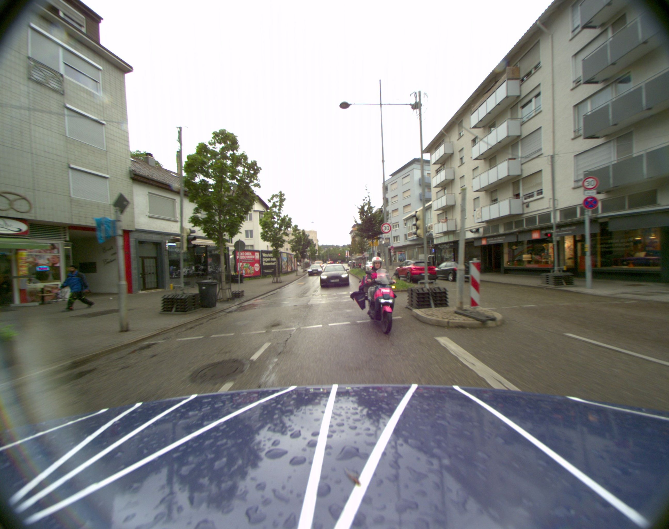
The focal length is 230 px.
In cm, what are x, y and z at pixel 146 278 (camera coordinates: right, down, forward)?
(-1171, 73, 1458)

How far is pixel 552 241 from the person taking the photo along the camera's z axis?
11650 mm

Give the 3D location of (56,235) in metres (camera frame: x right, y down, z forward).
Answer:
(-13.03, -1.46, 10.97)

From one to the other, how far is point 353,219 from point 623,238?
15.9 metres

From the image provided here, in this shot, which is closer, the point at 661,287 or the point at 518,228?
the point at 661,287

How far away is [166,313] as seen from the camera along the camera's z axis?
804cm

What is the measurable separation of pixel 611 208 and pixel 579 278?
425 cm

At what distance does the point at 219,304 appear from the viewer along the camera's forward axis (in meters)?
10.5

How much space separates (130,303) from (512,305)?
16.1 metres

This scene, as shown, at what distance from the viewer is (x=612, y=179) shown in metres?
10.8

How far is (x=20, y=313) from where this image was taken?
878 cm

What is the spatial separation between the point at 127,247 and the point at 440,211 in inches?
1180

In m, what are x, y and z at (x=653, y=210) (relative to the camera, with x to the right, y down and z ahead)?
(13.97, -2.47, 10.34)

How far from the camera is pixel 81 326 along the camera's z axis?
6965 millimetres

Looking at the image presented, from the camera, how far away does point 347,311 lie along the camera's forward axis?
8161 millimetres

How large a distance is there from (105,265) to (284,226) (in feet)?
40.0

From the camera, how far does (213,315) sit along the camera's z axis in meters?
8.42

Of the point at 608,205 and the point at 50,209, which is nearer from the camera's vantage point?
the point at 50,209

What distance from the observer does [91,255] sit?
1418 centimetres

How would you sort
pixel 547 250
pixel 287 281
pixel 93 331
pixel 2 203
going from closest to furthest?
pixel 93 331 → pixel 2 203 → pixel 547 250 → pixel 287 281

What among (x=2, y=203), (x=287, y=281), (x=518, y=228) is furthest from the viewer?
(x=287, y=281)

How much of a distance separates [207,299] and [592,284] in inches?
729
